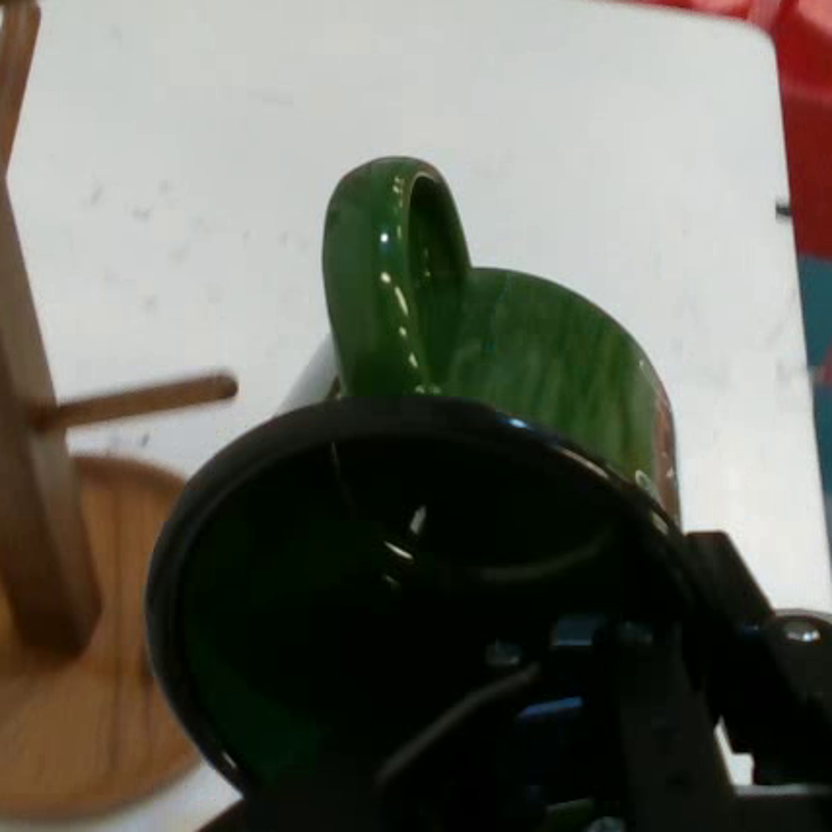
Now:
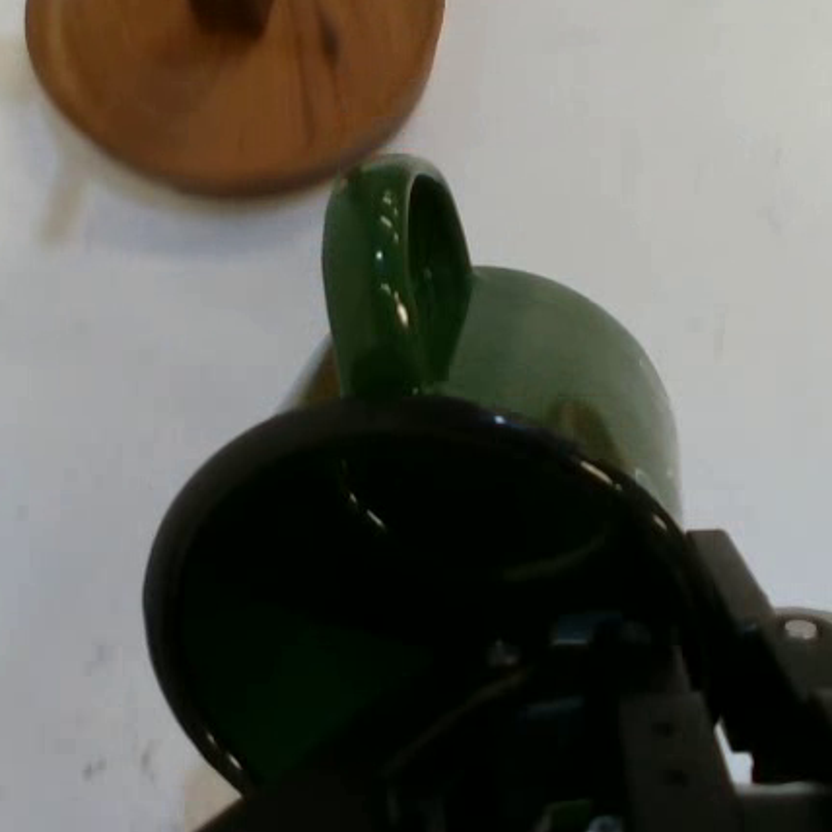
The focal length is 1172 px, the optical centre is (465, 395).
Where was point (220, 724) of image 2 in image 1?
on the gripper
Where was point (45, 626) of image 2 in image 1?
out of view
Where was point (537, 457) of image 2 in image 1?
moved
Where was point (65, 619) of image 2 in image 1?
out of view
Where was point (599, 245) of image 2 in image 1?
out of view
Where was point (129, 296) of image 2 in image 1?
out of view
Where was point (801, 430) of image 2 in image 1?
out of view
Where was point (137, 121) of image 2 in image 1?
out of view
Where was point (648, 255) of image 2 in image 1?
out of view
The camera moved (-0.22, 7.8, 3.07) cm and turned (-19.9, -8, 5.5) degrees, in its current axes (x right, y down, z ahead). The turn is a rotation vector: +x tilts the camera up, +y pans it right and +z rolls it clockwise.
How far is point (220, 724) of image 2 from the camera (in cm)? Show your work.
Match in image 1: it moves with the camera, so can't triangulate
Depth ~ 18.4 cm
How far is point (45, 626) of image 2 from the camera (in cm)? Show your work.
Match in image 1: out of view, so can't triangulate
Depth ~ 35.4 cm
